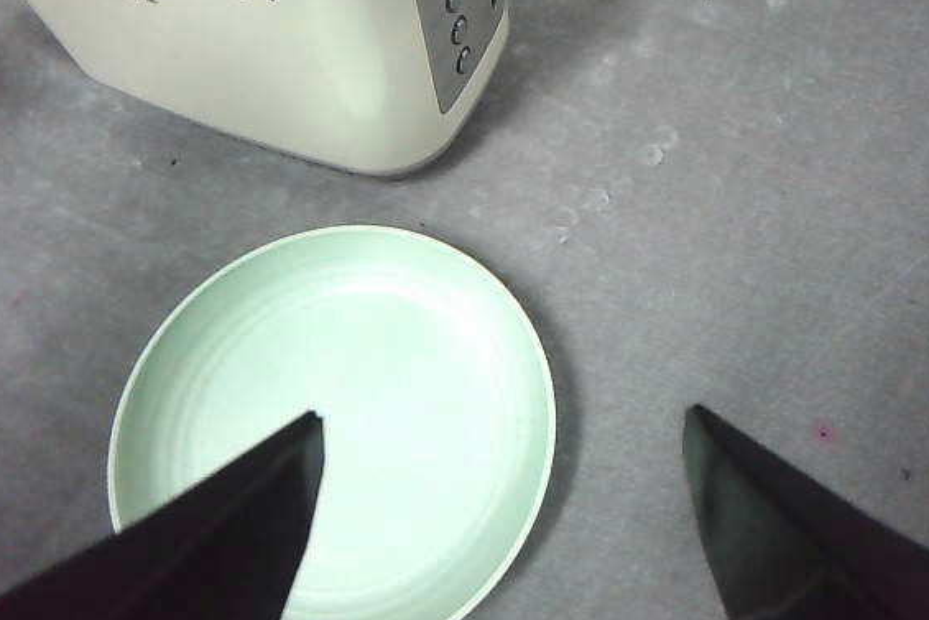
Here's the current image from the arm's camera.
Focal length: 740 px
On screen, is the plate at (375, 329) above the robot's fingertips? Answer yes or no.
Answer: Yes.
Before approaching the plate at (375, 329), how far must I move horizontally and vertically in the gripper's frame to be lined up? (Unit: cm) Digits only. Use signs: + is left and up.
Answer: 6.6, -10.1
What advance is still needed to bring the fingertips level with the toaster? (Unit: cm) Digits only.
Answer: 20.8
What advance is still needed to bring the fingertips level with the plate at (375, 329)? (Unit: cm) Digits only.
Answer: 23.6
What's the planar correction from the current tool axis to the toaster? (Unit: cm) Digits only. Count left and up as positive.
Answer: 7.8, 5.6
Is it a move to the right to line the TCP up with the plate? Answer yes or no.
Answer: No.
